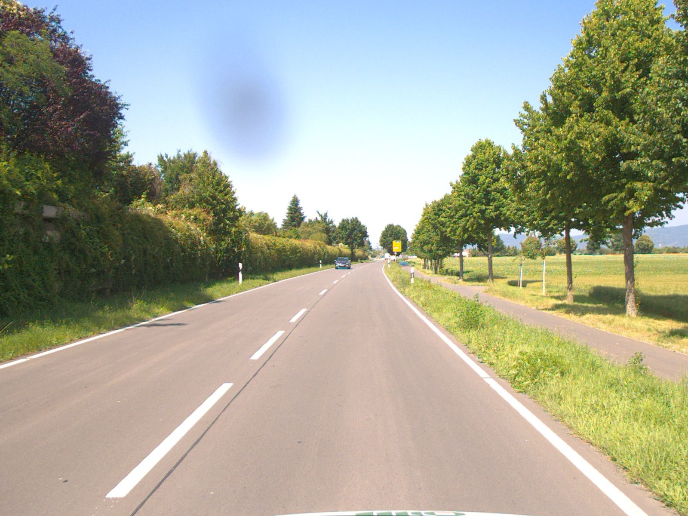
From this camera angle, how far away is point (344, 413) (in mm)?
6802

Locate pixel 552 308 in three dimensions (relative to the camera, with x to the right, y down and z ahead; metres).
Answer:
(8.82, 2.06, 29.07)

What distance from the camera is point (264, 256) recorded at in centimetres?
5039

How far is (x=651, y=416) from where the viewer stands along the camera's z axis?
238 inches

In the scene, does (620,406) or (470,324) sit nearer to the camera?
(620,406)

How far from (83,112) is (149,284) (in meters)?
6.76

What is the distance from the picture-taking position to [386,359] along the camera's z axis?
10.6 m

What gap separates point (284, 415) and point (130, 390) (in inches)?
91.4

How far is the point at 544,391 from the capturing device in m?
7.73

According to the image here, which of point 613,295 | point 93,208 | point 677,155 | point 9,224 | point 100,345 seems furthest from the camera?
point 613,295

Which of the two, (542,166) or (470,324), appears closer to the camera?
(470,324)

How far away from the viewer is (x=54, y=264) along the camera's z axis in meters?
16.9

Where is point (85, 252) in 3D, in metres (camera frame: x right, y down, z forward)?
(-6.79, -0.15, 18.61)

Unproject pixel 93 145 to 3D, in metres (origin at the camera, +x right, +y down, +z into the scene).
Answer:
(-6.72, -2.87, 18.97)

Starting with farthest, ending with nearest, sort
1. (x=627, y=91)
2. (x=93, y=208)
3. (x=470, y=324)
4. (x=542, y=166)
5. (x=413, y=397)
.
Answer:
1. (x=542, y=166)
2. (x=627, y=91)
3. (x=93, y=208)
4. (x=470, y=324)
5. (x=413, y=397)

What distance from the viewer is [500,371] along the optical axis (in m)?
9.35

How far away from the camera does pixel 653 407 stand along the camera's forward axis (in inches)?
242

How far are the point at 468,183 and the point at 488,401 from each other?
48.7 m

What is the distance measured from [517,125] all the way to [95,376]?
20.9m

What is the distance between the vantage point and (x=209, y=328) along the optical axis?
49.5ft

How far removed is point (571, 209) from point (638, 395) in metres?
22.6

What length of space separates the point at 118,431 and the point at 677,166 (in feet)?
48.2

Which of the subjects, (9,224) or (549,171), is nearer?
(9,224)
